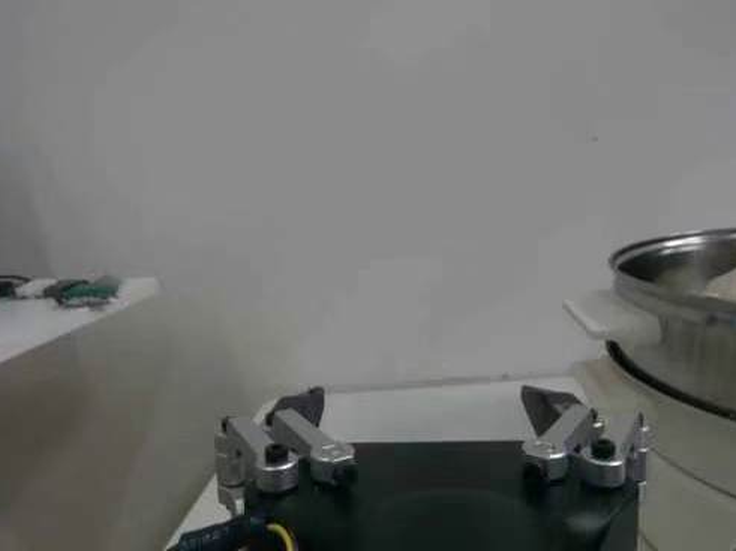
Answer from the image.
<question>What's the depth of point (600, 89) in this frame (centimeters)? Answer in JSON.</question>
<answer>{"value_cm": 60.2}</answer>
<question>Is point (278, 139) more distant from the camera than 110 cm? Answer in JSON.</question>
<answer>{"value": false}</answer>
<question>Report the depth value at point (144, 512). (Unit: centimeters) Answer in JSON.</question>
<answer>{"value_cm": 82.6}</answer>
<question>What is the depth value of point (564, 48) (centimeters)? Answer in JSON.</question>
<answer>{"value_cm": 59.5}</answer>
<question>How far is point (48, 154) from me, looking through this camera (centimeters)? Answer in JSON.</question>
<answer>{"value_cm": 70.3}</answer>
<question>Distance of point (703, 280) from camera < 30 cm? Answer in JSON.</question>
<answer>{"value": false}</answer>
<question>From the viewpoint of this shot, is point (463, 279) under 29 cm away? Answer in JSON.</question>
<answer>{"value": false}</answer>
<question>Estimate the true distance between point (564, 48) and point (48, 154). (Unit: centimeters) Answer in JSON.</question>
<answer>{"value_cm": 70.0}</answer>
